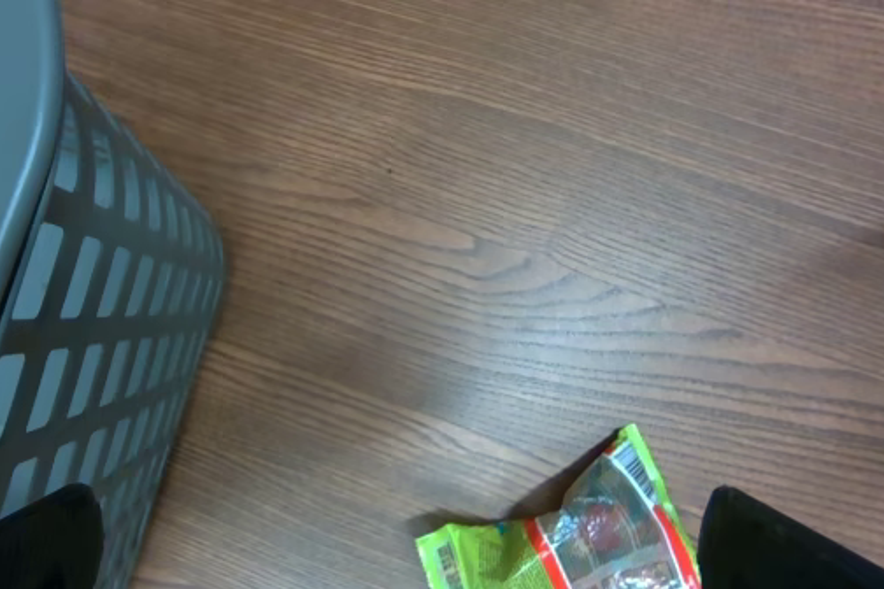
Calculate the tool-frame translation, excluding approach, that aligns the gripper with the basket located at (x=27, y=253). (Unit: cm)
Left: 7.1 centimetres, then up: 3.5 centimetres
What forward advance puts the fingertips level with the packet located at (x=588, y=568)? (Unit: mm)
Approximately 167 millimetres
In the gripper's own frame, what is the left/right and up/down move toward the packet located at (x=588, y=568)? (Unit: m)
Right: 0.116 metres, then down: 0.211 metres
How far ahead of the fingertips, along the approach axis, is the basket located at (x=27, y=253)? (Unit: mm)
Approximately 34 millimetres
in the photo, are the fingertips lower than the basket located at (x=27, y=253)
Yes
